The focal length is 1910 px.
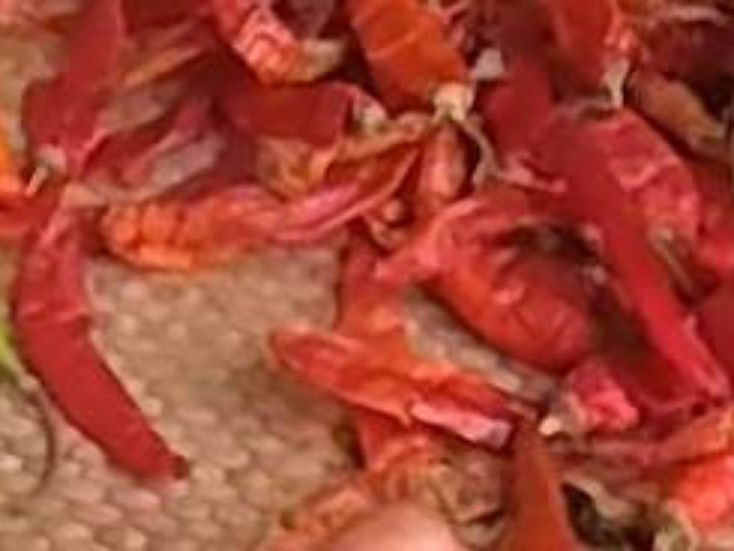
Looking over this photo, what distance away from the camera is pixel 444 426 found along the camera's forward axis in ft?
1.41

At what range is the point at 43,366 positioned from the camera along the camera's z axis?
0.46 metres

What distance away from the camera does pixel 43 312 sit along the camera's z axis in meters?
0.47

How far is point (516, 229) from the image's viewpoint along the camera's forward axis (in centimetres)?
46.0

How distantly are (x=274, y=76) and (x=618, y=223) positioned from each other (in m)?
0.10

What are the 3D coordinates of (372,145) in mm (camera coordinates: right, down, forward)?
(1, -32, 468)

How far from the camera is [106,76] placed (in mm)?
502

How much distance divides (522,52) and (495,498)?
13.7 cm

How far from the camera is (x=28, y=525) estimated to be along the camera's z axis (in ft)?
1.42

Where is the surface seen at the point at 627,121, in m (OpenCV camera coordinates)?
(0.068, -0.040, 0.494)

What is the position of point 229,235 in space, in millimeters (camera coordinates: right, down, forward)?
(-34, -10, 472)

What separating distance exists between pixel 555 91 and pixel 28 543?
0.18 m

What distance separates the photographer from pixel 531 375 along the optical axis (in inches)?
17.95

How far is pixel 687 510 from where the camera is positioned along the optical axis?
0.41 metres

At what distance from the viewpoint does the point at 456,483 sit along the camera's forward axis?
1.386 ft

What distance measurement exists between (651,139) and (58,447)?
170 millimetres
